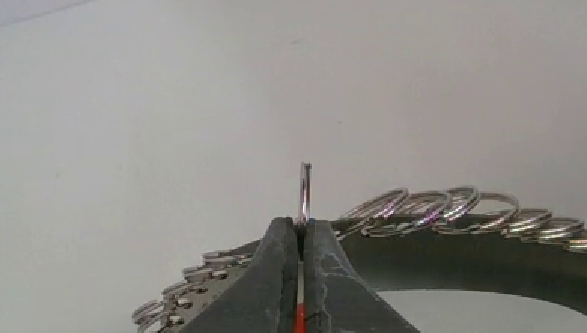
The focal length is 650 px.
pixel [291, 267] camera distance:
112 mm
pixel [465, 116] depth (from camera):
453 mm
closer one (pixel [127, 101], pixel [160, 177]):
pixel [160, 177]
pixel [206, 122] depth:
491 mm
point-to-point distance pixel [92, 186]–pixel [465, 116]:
266 mm
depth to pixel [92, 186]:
458 mm
